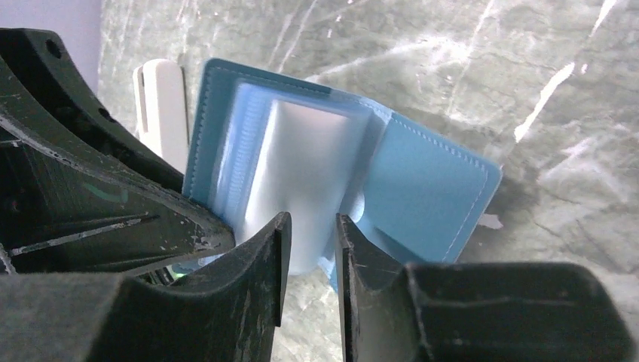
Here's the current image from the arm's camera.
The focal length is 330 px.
Question: The blue card holder near <422, 184> on the left side of the tool? Reply YES or NO.
Answer: NO.

Question: What's the z-distance of the blue card holder near <422, 184> from the camera, in inches? Tell me briefly.
Answer: Maybe 5.0 inches.

